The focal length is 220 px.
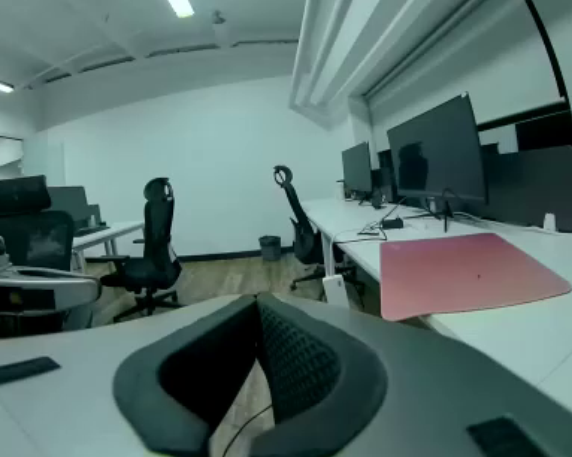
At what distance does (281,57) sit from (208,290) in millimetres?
3344

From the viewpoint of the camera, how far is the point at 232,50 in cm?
270.0

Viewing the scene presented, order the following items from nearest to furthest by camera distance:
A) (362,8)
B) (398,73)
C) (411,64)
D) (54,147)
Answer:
(362,8), (411,64), (398,73), (54,147)

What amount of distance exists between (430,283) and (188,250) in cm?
312.8

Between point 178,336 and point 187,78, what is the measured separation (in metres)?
3.733

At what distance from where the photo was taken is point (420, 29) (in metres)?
0.940

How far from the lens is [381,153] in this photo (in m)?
2.117

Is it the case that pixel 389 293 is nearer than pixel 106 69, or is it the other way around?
pixel 389 293

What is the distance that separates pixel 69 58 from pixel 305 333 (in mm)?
4586

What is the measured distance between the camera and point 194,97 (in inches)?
108.34

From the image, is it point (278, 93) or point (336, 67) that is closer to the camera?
point (336, 67)

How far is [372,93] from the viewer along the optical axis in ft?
6.333

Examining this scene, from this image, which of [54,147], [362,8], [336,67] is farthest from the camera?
[54,147]

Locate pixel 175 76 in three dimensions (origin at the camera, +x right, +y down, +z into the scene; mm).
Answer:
(-1657, -2247, 2667)

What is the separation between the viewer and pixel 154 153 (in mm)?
2813

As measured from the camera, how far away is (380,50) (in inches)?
50.32

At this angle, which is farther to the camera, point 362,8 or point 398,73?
point 398,73

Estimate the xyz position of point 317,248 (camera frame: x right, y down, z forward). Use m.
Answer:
(0.251, 0.164, 1.849)

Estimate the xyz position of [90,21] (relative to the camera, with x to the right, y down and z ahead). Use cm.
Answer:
(-253.0, -257.6, 150.3)

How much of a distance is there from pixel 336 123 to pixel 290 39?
165.1cm

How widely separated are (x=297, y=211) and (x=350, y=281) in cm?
83.2

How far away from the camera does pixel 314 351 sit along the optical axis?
0.074 m

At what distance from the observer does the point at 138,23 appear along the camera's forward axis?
1866 millimetres
